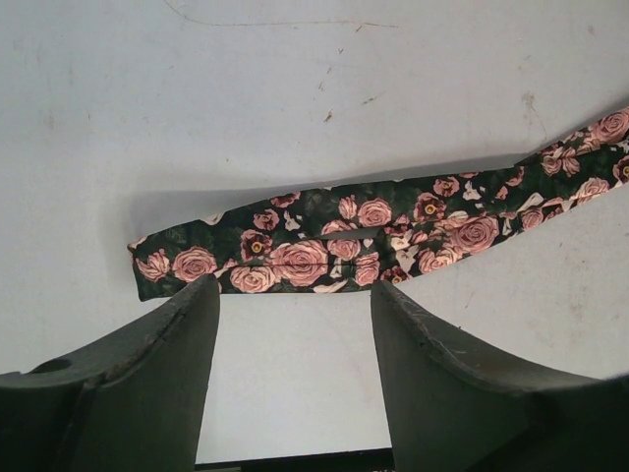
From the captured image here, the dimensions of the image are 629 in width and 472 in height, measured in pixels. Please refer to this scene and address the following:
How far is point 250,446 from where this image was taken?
1.004 feet

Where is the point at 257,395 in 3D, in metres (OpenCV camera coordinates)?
(-0.041, 0.115, 0.302)

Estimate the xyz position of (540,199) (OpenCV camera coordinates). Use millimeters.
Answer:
(165, -27, 315)

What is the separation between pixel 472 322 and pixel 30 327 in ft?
1.026

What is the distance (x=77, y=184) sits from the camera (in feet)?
0.855

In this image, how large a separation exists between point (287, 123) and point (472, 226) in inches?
5.96

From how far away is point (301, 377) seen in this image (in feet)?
1.009

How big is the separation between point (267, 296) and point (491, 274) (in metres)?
0.173

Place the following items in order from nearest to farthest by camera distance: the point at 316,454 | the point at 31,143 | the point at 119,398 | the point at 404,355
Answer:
the point at 119,398 → the point at 404,355 → the point at 31,143 → the point at 316,454

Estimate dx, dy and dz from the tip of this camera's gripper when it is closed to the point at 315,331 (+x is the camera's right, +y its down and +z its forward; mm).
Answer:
(9, 51, 156)

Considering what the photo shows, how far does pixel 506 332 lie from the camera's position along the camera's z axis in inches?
13.32

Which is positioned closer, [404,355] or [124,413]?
[124,413]

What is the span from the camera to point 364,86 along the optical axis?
29.1cm

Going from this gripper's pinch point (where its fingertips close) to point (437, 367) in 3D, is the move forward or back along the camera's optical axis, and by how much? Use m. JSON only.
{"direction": "back", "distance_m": 0.072}

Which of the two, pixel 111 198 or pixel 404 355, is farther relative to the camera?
pixel 111 198

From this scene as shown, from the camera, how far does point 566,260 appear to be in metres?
0.341

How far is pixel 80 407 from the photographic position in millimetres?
54

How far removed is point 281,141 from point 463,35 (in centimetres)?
15.0

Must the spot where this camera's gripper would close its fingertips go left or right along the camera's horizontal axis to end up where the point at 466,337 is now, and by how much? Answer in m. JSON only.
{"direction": "right", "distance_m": 0.041}

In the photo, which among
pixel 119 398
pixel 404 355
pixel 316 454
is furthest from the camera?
pixel 316 454

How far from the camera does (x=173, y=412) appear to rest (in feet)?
0.310

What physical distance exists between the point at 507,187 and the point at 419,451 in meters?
0.255

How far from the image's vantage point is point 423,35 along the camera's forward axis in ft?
0.968

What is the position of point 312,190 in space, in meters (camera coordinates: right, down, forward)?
(-0.002, -0.031, 0.283)

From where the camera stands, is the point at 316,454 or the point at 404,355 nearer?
the point at 404,355

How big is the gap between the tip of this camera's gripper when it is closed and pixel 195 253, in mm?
126

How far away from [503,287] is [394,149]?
139 millimetres
